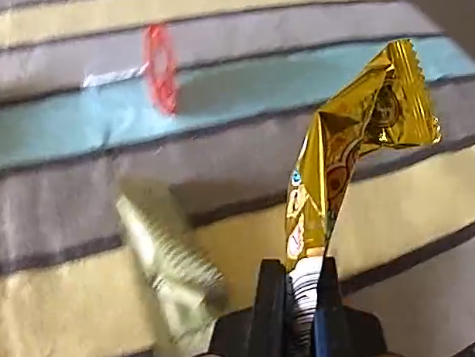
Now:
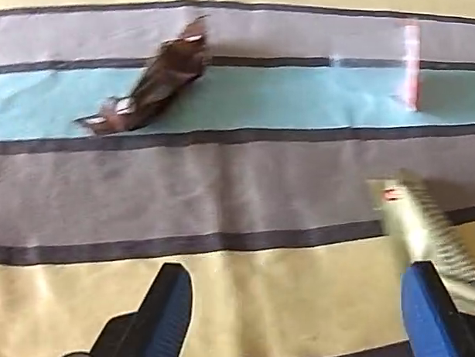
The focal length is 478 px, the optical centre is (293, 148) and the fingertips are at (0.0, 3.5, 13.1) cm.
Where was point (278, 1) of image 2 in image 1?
[60, 33]
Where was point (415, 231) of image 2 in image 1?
[143, 240]
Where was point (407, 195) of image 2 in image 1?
[134, 206]
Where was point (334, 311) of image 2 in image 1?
[72, 325]
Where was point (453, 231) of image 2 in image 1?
[186, 233]
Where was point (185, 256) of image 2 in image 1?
out of view
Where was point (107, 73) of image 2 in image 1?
out of view
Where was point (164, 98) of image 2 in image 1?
out of view
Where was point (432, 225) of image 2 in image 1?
[158, 232]
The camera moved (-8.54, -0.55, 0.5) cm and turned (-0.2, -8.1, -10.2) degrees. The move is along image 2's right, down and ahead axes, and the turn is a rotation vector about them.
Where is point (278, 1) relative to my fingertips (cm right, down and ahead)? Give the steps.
Same point in image 1: (60, 33)
Lens distortion: too large to triangulate
Depth by eye ≈ 28.7 cm
Right of the camera ≈ -1.0 cm
Down from the camera ≈ -9.1 cm
Offset = (right, down, depth) - fingertips = (-1.0, -9.1, 28.7) - (0.0, 3.5, 13.1) = (-1.0, -12.6, 15.6) cm
Is that point where the fingertips would close? no
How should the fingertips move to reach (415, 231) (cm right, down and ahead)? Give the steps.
Same point in image 1: (143, 240)
Lens distortion: small
Without the rotation = (143, 240) rotated by (0.2, 8.1, 10.2) degrees = (201, 214)
Disparity in x = 201 - 415 = -214 px
Pixels from centre = 201 - 293 = -92 px
Depth = (focal length * move right - pixels from centre * move ahead) / disparity = (478 * (-8.54) - (-92) * 0.5) / (-214) = (-4082.12 - (-46)) / (-214) = -4036.12 / (-214) = 18.9 cm
Right of the camera ≈ 4.9 cm
Down from the camera ≈ 3.4 cm
Offset = (right, down, depth) - fingertips = (4.9, 3.4, 18.9) - (0.0, 3.5, 13.1) = (4.9, -0.1, 5.8) cm
Is that point where the fingertips would close? no
